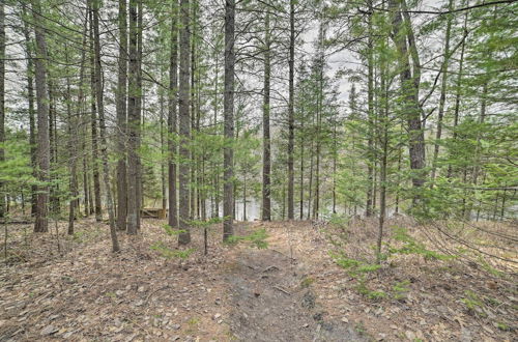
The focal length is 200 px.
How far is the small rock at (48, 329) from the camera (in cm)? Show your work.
Edges: (40, 333), (57, 327)
Actual span ≈ 27.0 cm
Apparent span = √((57 - 40)² + (333 - 327)²) = 18 px
Distance from the camera = focal length · actual span / apparent span = 200 · 27.0 / 18 = 300.0 cm
